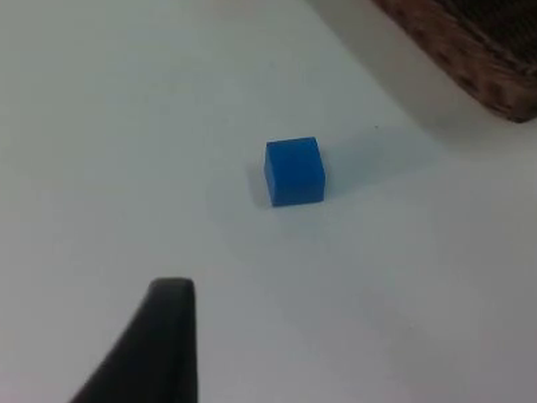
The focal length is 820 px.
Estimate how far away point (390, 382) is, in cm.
40.1
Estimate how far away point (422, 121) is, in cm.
50.5
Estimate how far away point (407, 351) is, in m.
0.411
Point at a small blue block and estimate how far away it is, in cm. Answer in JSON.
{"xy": [295, 173], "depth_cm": 44.7}
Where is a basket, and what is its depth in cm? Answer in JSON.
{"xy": [529, 19], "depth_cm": 54.3}
